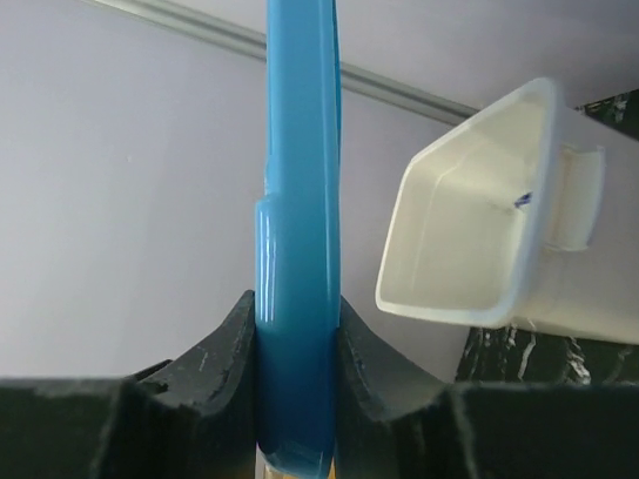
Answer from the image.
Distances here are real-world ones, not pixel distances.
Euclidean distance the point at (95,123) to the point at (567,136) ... 61 cm
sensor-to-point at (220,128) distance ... 70 cm
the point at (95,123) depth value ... 66 cm
